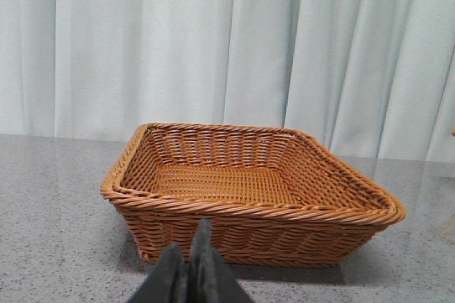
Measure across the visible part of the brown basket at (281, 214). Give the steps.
True size ≈ 23.7 cm
Edge pixels: (101, 191), (395, 199)
Size in the image = √((395 − 101)² + (199 − 191)²) = 294 px
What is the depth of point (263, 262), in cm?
34.7
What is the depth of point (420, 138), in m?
0.792
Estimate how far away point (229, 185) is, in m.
0.530
